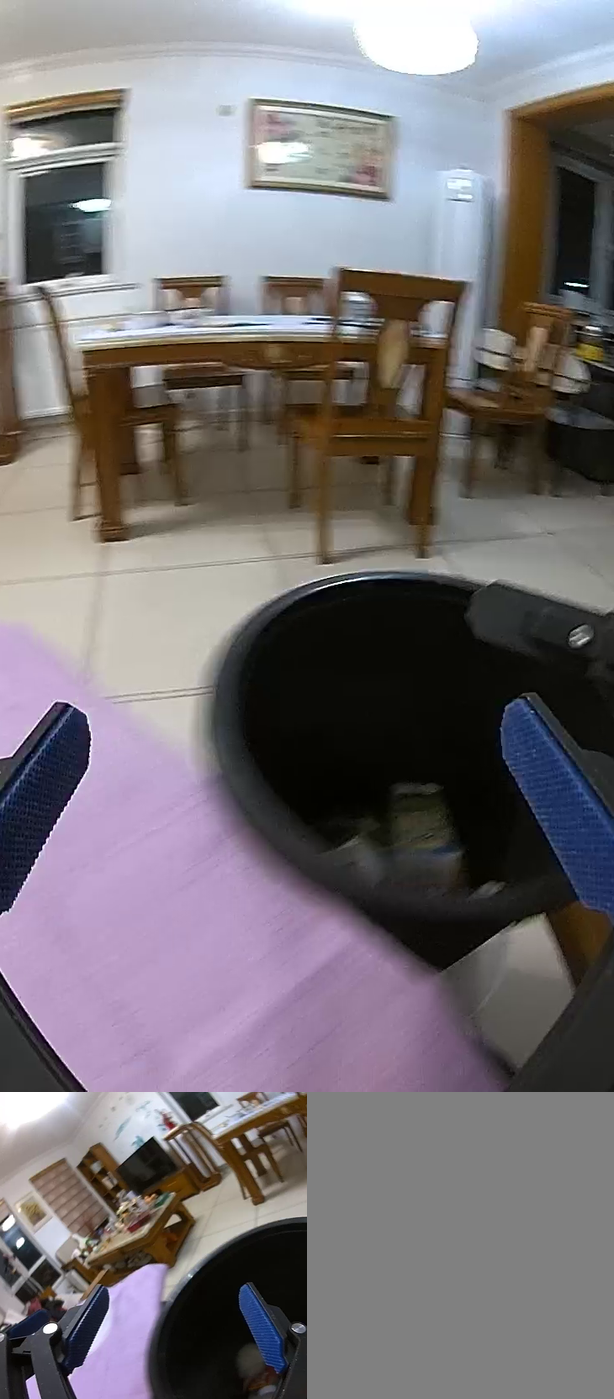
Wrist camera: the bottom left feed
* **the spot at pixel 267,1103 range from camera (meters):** 1.27
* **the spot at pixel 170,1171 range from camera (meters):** 3.54
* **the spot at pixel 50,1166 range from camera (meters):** 4.13
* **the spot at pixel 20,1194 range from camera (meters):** 3.55
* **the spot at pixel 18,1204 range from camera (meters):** 3.51
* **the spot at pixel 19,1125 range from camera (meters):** 2.34
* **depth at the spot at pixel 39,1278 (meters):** 3.57
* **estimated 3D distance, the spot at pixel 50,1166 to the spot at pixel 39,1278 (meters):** 2.61
